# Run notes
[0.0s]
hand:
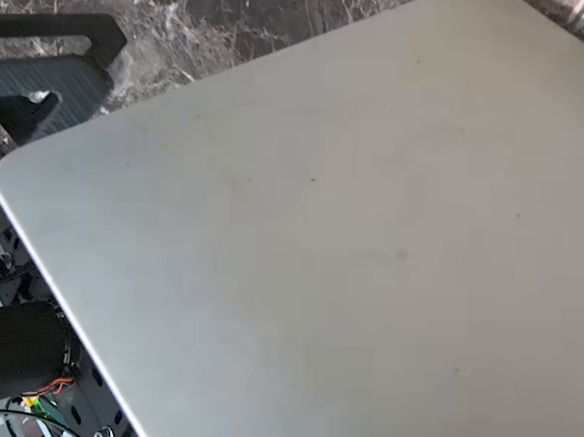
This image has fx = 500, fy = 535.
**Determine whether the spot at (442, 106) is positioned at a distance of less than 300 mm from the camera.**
Yes

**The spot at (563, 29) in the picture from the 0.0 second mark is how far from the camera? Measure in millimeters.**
202

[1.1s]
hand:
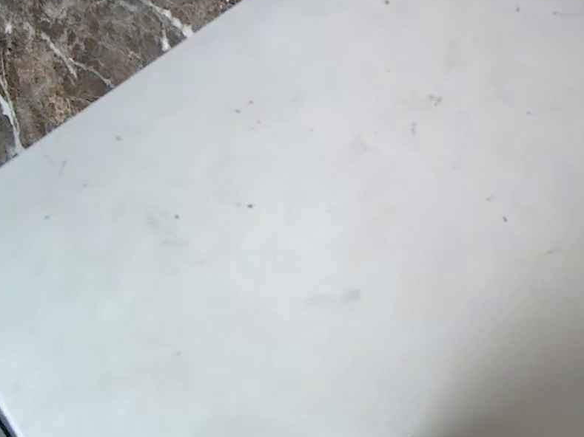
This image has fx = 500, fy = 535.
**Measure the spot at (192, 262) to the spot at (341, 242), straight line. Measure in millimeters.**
34

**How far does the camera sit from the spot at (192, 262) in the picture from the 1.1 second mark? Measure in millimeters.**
122

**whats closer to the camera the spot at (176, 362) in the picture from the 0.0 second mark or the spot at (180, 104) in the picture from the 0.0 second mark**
spot at (176, 362) in the picture from the 0.0 second mark

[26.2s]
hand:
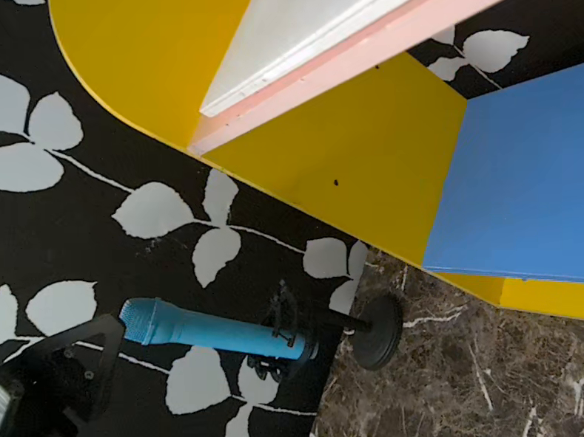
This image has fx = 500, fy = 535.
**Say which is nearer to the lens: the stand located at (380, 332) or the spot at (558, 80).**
spot at (558, 80)

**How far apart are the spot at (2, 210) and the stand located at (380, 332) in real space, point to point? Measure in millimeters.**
524

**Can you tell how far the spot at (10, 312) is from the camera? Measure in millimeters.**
748

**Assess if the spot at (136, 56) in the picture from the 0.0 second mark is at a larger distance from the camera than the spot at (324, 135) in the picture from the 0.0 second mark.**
Yes

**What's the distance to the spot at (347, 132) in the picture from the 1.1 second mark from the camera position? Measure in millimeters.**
123

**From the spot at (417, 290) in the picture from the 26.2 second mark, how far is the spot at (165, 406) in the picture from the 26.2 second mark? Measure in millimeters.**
401

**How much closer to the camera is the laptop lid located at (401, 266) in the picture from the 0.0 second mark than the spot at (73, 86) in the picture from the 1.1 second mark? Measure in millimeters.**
239

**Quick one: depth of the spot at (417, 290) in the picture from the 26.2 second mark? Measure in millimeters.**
742

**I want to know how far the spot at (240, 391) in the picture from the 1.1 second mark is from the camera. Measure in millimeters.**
106

